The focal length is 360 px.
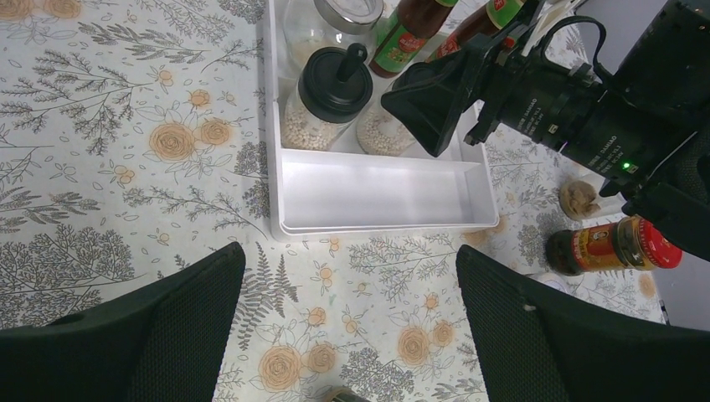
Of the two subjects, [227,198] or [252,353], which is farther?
[227,198]

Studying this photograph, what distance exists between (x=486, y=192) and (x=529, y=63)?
209 millimetres

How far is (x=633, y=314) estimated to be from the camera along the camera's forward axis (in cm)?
56.1

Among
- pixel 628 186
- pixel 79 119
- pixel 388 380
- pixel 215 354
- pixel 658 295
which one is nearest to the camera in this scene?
pixel 215 354

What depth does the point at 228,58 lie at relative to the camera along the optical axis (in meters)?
0.389

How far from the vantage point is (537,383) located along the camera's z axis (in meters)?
0.085

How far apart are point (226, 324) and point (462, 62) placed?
0.221m

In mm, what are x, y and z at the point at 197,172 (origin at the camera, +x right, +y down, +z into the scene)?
(-154, -32, 347)

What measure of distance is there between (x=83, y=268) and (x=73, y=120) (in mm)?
132

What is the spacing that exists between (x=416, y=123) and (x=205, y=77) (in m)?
0.226

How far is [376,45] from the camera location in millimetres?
430

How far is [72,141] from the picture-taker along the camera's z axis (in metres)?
0.310

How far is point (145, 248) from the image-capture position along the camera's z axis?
1.026 feet

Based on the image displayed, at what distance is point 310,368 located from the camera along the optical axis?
34.4cm

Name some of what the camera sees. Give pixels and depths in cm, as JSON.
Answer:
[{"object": "white tray", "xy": [377, 188], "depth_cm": 42.3}]

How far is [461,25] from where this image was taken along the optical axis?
417 millimetres

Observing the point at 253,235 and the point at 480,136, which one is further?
the point at 253,235

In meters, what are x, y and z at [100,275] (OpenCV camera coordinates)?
(-0.212, 0.058, 0.294)
